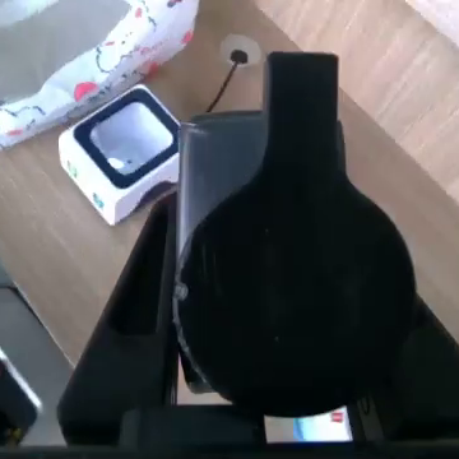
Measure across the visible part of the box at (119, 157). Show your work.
Physical size ≈ 12.1 cm
Edge pixels: (78, 185), (177, 120)
Size in pixels = √((177 - 78)² + (185 - 120)²) = 118 px
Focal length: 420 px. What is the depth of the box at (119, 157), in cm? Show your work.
Distance = focal length · physical size / size in pixels = 420 · 12.1 / 118 = 43.1 cm
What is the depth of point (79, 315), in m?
0.393
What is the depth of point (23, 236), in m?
0.411
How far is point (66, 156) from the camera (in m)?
0.420
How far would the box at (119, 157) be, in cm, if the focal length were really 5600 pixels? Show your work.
Distance = focal length · physical size / size in pixels = 5600 · 12.1 / 118 = 574.2 cm
